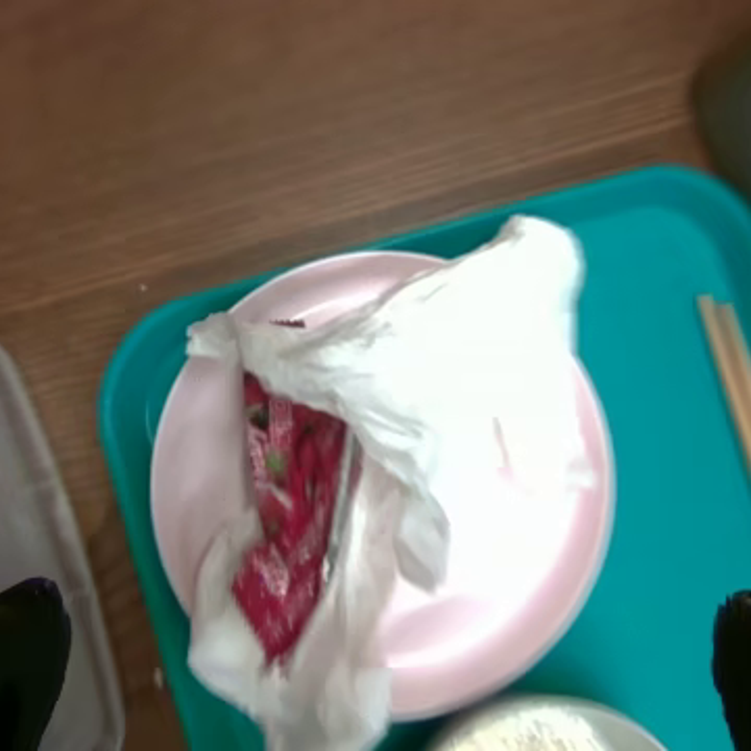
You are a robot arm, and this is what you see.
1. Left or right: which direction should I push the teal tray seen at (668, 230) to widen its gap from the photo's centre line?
right
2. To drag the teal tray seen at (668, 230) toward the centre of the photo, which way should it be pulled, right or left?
left
